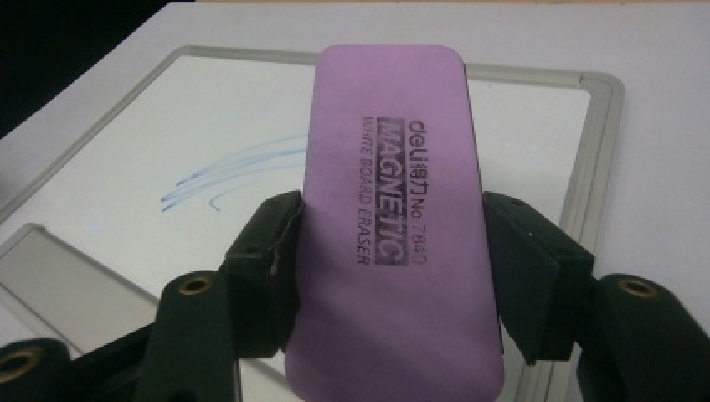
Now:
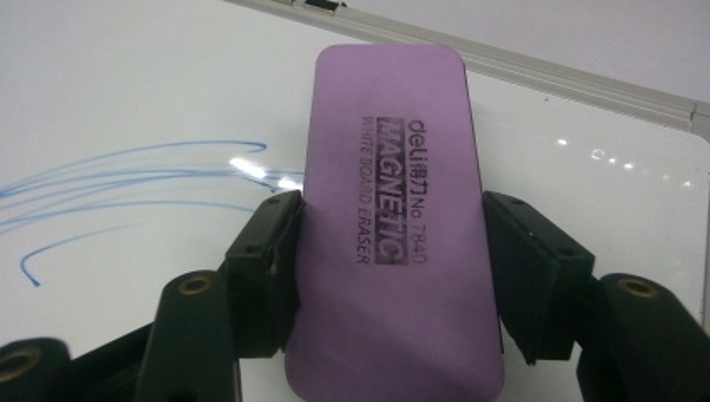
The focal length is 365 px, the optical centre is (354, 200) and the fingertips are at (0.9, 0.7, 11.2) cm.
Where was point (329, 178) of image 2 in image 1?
[362, 124]
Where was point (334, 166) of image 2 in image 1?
[356, 114]
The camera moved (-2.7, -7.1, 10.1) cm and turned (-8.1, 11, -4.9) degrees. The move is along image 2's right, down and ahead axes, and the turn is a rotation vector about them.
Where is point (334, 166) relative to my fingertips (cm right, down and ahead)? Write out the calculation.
In image 1: (356, 114)
Lens distortion: small
Without the rotation = (356, 114) rotated by (8.1, -11, 4.9) degrees = (294, 53)
Shift in y = 53 − 166 = -113 px
Pixels from centre = 53 − 200 = -147 px
Depth = (focal length × move down − pixels from centre × move ahead) / shift = (365 × (-7.1) − (-147) × 10.1) / (-113) = (-2591.5 − (-1484.7)) / (-113) = -1106.8 / (-113) = 9.8 cm
Right of the camera = (x − centre x) × depth / focal length = (334 − 354) × 9.8 / 365 = -0.5 cm
Down from the camera = (y − centre y) × depth / focal length = (166 − 200) × 9.8 / 365 = -0.9 cm
From the fingertips = (right, down, depth) − fingertips = (-0.5, -0.9, 9.8) − (0.9, 0.7, 11.2) = (-1.4, -1.6, -1.4) cm
Between the fingers? no
